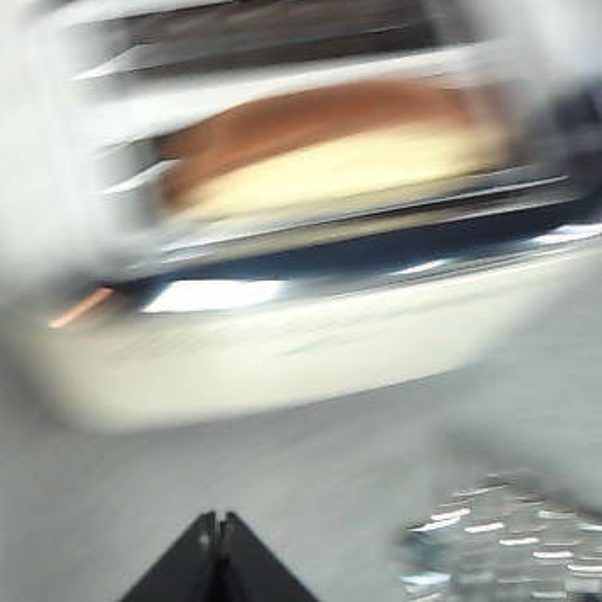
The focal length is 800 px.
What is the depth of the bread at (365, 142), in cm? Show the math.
Actual size ≈ 11.6 cm
Edge pixels: (168, 173), (489, 123)
Apparent size = √((489 - 168)² + (173 - 123)²) = 325 px
Depth = focal length · actual size / apparent size = 800 · 11.6 / 325 = 28.6 cm
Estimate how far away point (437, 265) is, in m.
0.271
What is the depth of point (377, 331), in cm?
31.8
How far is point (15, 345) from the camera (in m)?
0.443
